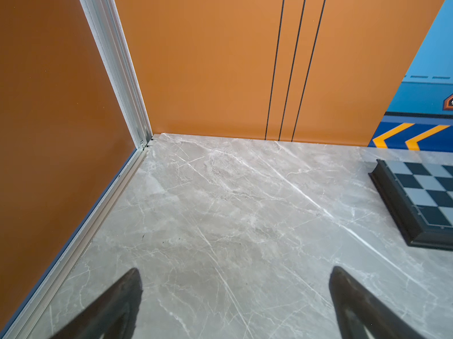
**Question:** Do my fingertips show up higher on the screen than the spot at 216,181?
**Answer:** no

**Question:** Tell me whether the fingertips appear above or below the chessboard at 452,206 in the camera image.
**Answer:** below

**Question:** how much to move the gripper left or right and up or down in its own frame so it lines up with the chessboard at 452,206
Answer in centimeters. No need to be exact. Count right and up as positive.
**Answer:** 35, -10

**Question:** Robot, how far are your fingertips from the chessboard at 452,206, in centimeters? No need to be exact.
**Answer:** 41

